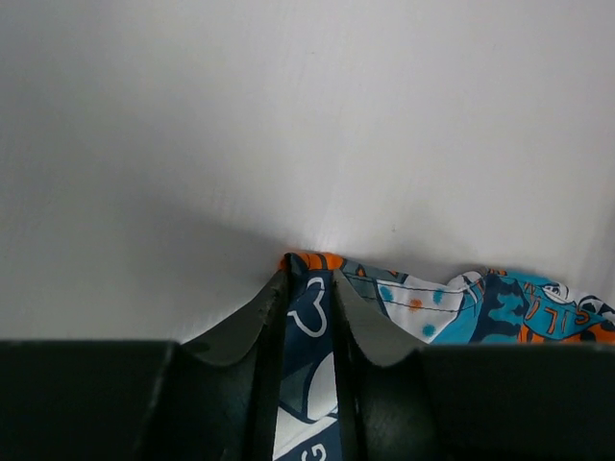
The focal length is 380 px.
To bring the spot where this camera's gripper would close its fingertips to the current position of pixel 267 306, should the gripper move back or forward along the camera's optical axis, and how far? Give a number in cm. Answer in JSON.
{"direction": "back", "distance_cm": 4.3}

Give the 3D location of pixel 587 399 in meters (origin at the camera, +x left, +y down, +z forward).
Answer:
(-0.024, 0.014, 0.033)

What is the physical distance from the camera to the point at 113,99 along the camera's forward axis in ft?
0.336

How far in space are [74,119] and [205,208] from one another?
4.3cm

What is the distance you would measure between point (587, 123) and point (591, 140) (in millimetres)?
18

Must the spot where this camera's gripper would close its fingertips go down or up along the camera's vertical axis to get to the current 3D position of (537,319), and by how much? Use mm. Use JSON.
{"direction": "down", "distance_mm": 38}

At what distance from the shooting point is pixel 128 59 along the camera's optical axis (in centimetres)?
10.2

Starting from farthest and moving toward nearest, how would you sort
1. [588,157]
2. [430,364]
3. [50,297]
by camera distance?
[588,157]
[50,297]
[430,364]

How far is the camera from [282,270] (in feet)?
0.473

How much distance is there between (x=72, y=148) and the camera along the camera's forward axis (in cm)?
9.9

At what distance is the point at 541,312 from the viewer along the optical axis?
0.844 ft

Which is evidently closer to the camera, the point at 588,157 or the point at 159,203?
the point at 159,203

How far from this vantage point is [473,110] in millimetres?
193

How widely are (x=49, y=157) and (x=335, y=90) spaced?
0.316 feet

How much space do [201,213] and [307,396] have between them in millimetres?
81

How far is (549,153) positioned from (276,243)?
215mm

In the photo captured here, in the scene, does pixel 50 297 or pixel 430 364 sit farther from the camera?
pixel 50 297

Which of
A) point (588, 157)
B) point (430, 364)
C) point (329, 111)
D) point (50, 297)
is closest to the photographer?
point (430, 364)

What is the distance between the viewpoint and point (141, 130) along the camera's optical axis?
108 mm

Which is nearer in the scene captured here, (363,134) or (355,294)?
(355,294)

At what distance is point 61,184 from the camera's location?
0.327 feet

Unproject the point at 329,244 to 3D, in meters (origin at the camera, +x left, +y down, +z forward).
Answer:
(-0.009, 0.003, 0.157)

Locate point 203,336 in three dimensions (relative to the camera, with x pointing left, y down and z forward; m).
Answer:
(0.024, 0.023, 0.087)

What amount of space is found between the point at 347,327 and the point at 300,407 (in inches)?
2.81

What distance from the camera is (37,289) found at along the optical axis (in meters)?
0.102

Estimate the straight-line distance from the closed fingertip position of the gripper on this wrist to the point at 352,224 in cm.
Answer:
3.3

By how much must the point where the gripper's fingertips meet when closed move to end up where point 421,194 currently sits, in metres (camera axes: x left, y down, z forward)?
(-0.057, -0.038, 0.035)
